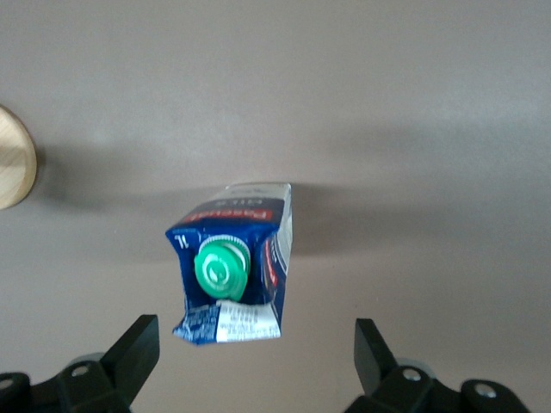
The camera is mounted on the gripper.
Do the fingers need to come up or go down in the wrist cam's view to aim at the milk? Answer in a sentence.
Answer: Go up.
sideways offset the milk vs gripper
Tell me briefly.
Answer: Estimate: 0.012 m to the left.
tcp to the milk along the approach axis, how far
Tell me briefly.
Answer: 0.024 m.
